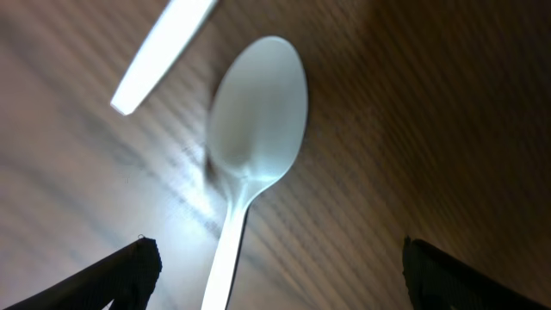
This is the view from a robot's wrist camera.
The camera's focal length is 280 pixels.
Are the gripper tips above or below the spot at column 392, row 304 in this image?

above

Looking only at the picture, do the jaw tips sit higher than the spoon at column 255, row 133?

no

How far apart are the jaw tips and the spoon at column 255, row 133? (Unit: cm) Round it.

roughly 5 cm

